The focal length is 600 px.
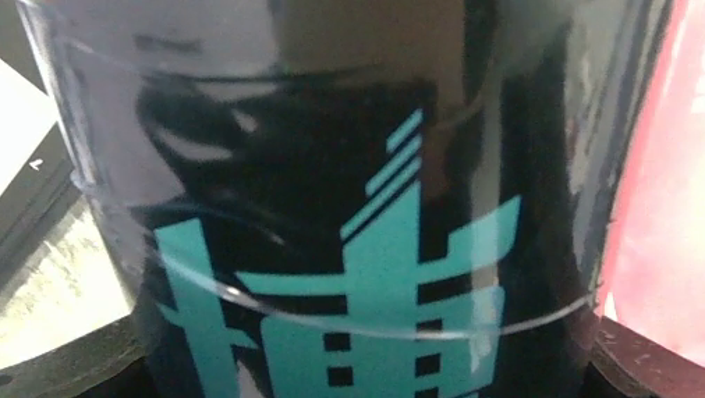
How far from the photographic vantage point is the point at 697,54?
13.6 cm

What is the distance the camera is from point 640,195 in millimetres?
152

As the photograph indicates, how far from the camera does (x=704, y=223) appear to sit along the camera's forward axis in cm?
15.2

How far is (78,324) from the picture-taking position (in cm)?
21.1

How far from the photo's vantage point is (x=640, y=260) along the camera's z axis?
0.159 m

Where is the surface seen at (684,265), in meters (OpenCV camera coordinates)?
(0.092, 0.018, 0.157)

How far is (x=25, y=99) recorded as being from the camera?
0.518 ft

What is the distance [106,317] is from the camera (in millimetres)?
208

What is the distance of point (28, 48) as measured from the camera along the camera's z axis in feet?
0.500

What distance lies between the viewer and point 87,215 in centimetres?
19.3

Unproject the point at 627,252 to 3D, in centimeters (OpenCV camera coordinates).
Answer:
(7.6, 1.5, 15.9)
